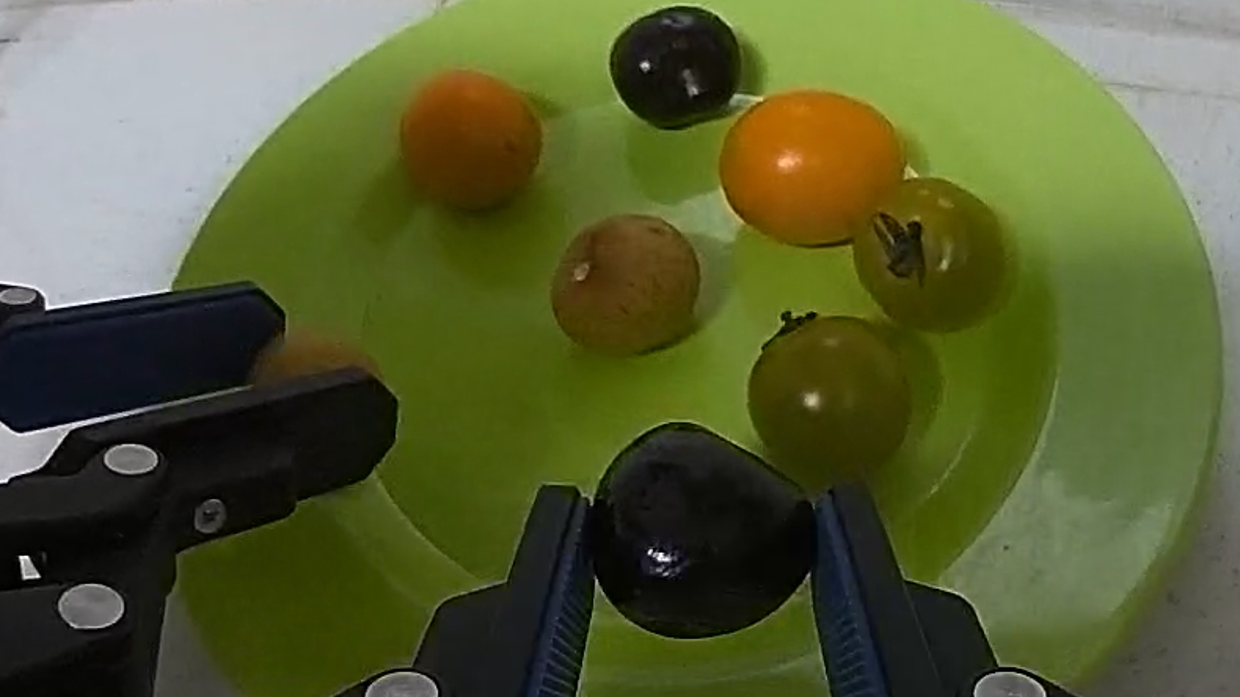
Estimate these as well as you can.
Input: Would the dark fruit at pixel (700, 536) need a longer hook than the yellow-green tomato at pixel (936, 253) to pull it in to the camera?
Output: no
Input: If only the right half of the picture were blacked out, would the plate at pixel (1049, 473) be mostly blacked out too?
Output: yes
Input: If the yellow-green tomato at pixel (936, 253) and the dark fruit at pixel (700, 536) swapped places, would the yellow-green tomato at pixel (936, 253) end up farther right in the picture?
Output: no
